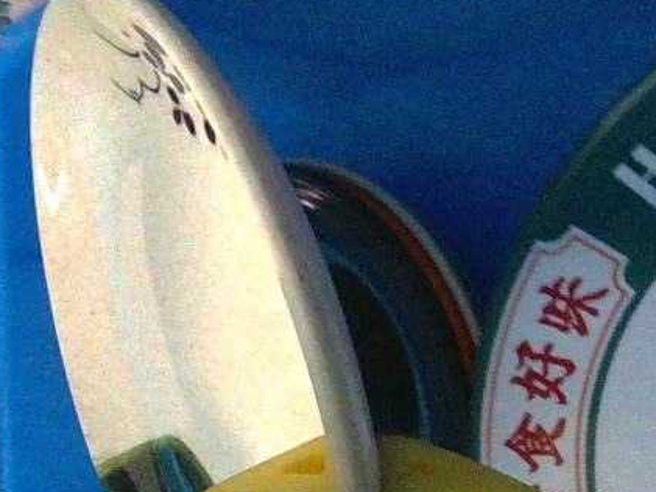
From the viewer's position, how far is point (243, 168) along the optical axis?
2.84 inches

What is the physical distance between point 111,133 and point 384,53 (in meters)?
0.073

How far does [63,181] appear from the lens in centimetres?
17.4

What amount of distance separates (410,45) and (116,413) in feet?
0.447

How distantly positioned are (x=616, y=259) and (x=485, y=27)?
0.061 m

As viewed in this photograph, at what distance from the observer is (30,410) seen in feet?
0.751

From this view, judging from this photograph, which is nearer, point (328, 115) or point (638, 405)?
point (638, 405)

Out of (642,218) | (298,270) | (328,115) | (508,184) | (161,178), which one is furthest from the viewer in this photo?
(328,115)

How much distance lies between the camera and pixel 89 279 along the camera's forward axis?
0.184 meters

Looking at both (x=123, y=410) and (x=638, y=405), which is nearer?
(x=638, y=405)

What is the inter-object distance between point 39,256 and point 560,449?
0.187m

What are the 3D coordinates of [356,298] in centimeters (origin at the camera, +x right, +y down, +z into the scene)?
(0.7, 1.3, 15.6)

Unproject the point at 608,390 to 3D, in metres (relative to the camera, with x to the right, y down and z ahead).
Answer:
(0.061, 0.031, 0.129)

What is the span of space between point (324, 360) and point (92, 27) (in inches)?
3.62

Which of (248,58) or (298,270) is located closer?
(298,270)

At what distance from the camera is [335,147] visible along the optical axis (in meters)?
0.216

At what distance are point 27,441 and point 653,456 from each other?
0.209 meters

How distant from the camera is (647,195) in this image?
0.115m

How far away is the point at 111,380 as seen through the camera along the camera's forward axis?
0.611 feet

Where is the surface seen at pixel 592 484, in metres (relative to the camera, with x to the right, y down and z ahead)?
(0.058, 0.052, 0.130)

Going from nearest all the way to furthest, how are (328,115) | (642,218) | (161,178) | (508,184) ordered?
1. (642,218)
2. (161,178)
3. (508,184)
4. (328,115)

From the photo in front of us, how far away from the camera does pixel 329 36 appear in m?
0.151

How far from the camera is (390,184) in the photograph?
199 millimetres
